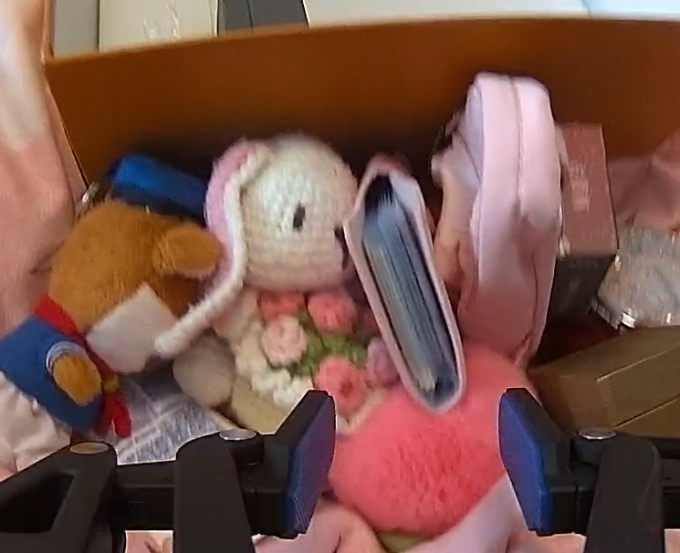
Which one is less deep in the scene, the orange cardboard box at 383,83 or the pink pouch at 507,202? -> The pink pouch
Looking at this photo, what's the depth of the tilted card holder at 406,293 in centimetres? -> 21.0 centimeters
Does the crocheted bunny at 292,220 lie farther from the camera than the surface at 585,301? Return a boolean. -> False
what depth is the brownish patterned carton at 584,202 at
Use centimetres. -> 24.0 centimeters
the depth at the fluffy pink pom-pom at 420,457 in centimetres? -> 21.4 centimeters
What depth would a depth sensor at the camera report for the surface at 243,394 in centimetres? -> 23.0 centimeters
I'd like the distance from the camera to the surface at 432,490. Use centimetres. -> 21.2 centimeters
